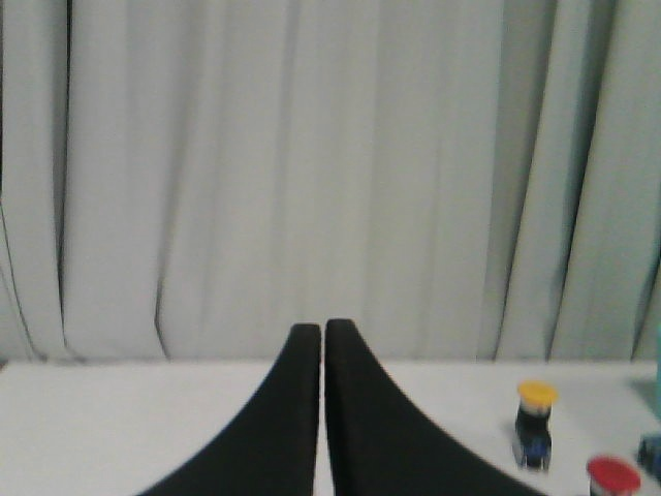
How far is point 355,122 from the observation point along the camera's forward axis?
24.63 inches

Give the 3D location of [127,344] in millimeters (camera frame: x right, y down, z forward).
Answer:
(-258, 150, 654)

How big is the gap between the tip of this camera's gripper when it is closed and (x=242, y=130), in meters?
0.526

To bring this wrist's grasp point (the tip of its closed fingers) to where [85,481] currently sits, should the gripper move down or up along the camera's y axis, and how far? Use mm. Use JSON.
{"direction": "down", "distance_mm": 198}

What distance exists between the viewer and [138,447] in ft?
1.686

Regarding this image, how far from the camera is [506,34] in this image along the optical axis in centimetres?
63.0

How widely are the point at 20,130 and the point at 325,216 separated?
0.360 m

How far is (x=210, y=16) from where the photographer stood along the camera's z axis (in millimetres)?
575

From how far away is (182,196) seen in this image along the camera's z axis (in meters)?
0.622

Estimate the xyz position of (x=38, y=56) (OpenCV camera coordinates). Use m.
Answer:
(-0.314, -0.184, 0.555)

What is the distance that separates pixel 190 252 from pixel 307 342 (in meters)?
0.567

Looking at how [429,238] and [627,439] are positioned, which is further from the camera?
[429,238]

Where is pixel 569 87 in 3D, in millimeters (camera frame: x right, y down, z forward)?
(299, -174, 642)

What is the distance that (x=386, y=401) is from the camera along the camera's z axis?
0.079 meters

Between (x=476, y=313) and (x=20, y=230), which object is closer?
(x=20, y=230)

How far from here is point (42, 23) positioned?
0.549m

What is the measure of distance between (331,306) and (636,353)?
461mm

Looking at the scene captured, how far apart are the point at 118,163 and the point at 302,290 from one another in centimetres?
27.3

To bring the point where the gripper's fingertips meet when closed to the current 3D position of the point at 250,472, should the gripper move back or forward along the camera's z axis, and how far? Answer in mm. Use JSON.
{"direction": "back", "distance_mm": 55}

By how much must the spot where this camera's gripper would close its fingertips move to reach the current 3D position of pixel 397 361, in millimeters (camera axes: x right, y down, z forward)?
(94, 154, 596)

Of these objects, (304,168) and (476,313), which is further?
(476,313)

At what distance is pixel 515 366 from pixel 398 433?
711 mm

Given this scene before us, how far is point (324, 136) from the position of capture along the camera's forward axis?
626 mm

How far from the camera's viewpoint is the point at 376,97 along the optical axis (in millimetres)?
621

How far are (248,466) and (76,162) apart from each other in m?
0.608
